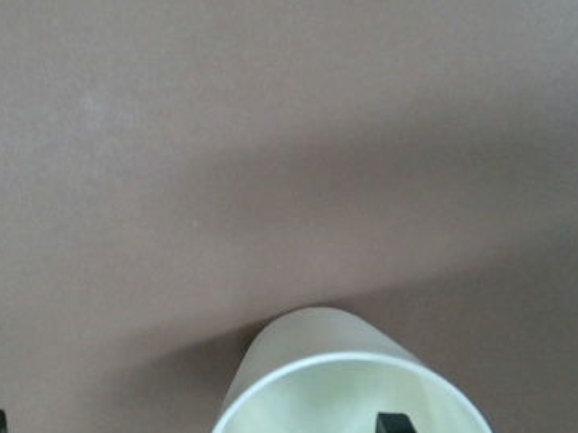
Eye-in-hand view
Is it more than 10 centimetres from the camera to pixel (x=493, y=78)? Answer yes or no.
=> yes
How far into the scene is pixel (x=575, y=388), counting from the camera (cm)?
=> Close to 24.3 centimetres.
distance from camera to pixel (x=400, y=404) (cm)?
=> I'd estimate 22.5 centimetres.
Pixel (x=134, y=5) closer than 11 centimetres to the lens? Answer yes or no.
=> no
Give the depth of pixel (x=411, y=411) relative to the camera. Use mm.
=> 214 millimetres, roughly.
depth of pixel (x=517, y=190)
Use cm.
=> The camera is 23.4 centimetres from pixel (x=517, y=190).
